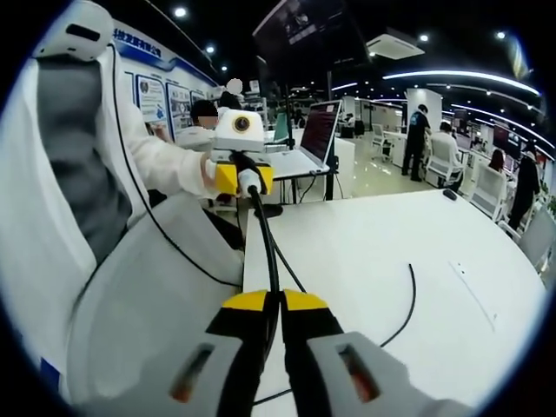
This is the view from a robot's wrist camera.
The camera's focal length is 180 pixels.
The distance between the lens and the spot at pixel (175, 83) is 87.1 inches.
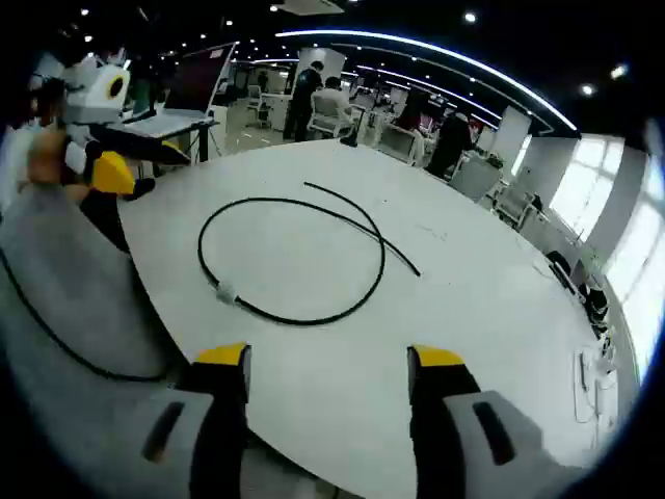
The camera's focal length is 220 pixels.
The distance between the lens and the spot at pixel (482, 259) is 10.8 inches.
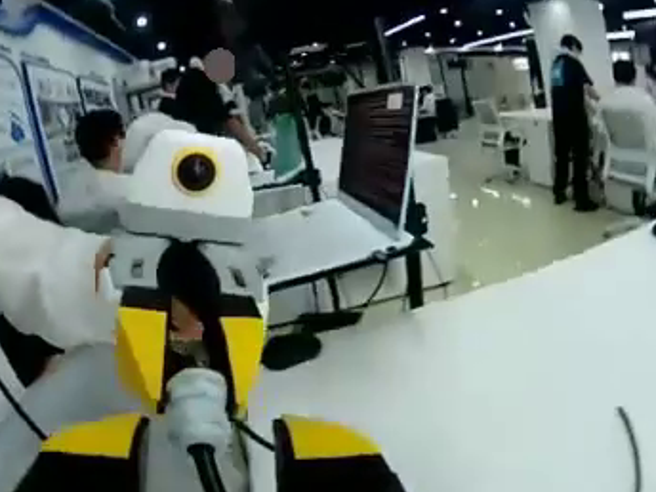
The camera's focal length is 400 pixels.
The distance between the lens and the spot at pixel (552, 184) is 149.8 inches.
